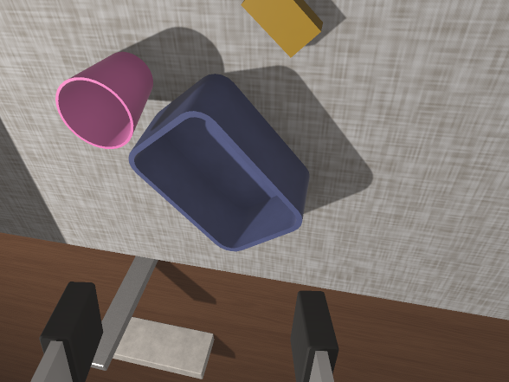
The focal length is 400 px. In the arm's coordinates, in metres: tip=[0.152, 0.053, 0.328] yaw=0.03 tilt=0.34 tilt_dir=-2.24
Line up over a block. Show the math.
Block: at (283, 16)
Where the gripper would land: (300, 10)
Gap right in the image ≈ -0.014 m
Gap up in the image ≈ -0.007 m
Image right, in the arm's axes = (cos(yaw), sin(yaw)) = (cos(0.03), sin(0.03)) = (1.000, 0.030)
Image up, in the arm's axes = (-sin(yaw), cos(yaw)) = (-0.030, 1.000)
Move = gap right * image right + gap up * image up = -0.014 * (1.000, 0.030) + (-0.007) * (-0.030, 1.000) = (-0.014, -0.007) m
Goal = tip + move = (0.152, 0.053) + (-0.014, -0.007) = (0.138, 0.046) m
Length of the move = sqrt((-0.014)^2 + (-0.007)^2) = 0.016 m
Lined up to begin with (within 0.02 m)? 0.016 < 0.02, so yes
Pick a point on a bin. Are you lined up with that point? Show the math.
Bin: at (218, 171)
Where the gripper would land: (300, 10)
Gap right in the image ≈ -0.079 m
Gap up in the image ≈ -0.226 m
Image right, in the arm's axes = (cos(yaw), sin(yaw)) = (cos(0.03), sin(0.03)) = (1.000, 0.030)
Image up, in the arm's axes = (-sin(yaw), cos(yaw)) = (-0.030, 1.000)
Move = gap right * image right + gap up * image up = -0.079 * (1.000, 0.030) + (-0.226) * (-0.030, 1.000) = (-0.072, -0.228) m
Goal = tip + move = (0.152, 0.053) + (-0.072, -0.228) = (0.080, -0.175) m
Length of the move = sqrt((-0.072)^2 + (-0.228)^2) = 0.239 m
Lined up (within 0.02 m)? 0.239 >= 0.02, so no
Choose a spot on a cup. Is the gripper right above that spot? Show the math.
Cup: at (101, 106)
Where the gripper would land: (300, 10)
Gap right in the image ≈ -0.212 m
Gap up in the image ≈ -0.130 m
Image right, in the arm's axes = (cos(yaw), sin(yaw)) = (cos(0.03), sin(0.03)) = (1.000, 0.030)
Image up, in the arm's axes = (-sin(yaw), cos(yaw)) = (-0.030, 1.000)
Move = gap right * image right + gap up * image up = -0.212 * (1.000, 0.030) + (-0.130) * (-0.030, 1.000) = (-0.208, -0.136) m
Goal = tip + move = (0.152, 0.053) + (-0.208, -0.136) = (-0.056, -0.083) m
Length of the move = sqrt((-0.208)^2 + (-0.136)^2) = 0.249 m
Lined up (within 0.02 m)? 0.249 >= 0.02, so no
